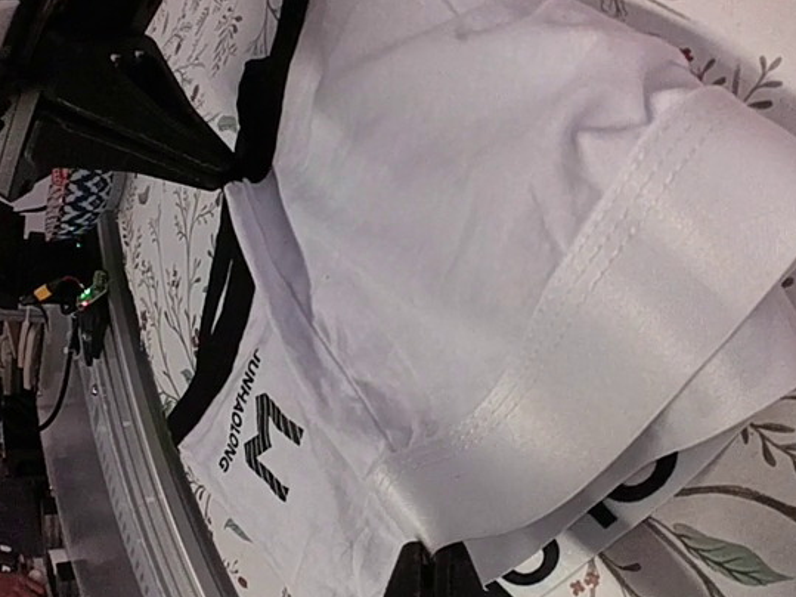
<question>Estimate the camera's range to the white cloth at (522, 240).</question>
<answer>4.1 in</answer>
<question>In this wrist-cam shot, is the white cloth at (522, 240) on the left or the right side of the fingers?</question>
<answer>right</answer>
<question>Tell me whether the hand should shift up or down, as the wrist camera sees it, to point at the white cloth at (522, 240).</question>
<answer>up</answer>
